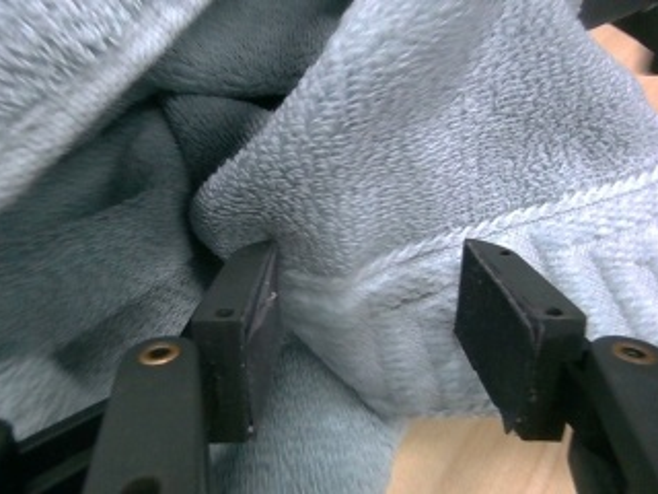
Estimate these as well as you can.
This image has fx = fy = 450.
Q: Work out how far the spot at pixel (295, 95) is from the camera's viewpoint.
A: Around 9 cm
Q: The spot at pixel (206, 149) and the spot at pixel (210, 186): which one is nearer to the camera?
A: The spot at pixel (210, 186)
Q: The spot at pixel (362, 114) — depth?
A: Around 9 cm
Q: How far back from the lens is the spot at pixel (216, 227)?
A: Around 12 cm
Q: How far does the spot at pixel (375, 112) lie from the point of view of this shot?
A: Around 10 cm
